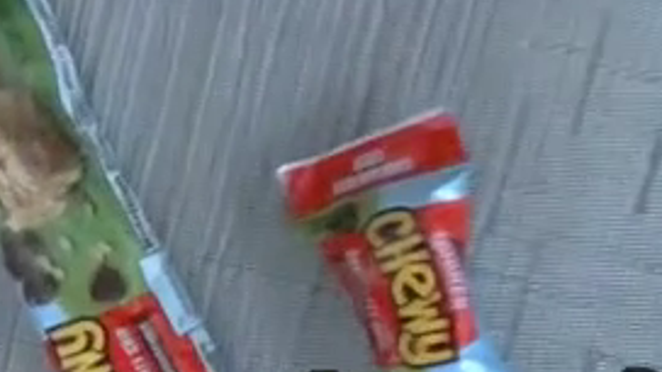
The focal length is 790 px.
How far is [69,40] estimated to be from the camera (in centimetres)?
18.9

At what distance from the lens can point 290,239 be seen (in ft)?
0.61

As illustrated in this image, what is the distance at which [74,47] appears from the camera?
0.19 metres

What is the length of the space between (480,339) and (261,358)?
0.05 meters

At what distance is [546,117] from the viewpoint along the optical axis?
0.598 feet

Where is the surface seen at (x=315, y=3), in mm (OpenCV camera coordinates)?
(-3, -41, 185)

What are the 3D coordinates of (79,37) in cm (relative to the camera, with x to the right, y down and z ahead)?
(-5.7, -3.3, 18.9)

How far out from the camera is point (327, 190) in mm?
173

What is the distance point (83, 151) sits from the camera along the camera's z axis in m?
0.17

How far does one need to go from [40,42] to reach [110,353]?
68mm

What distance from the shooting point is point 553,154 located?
0.18m

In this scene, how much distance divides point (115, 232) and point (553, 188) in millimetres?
99

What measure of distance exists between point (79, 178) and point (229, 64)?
42 millimetres

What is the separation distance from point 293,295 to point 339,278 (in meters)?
0.02

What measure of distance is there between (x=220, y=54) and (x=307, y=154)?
0.098 feet

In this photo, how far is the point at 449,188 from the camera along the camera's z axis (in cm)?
16.4

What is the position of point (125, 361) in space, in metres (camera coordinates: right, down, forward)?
(-0.044, 0.038, 0.170)

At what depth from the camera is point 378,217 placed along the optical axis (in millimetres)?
166
